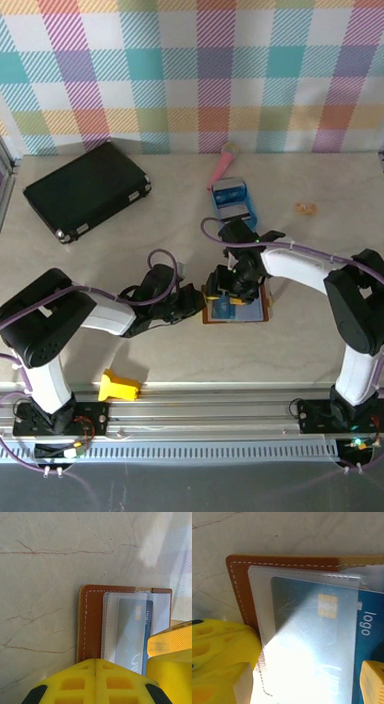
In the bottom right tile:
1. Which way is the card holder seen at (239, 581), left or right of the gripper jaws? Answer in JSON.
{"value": "left"}
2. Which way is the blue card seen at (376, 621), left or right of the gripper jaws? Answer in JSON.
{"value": "right"}
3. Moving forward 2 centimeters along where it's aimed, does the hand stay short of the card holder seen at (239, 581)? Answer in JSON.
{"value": true}
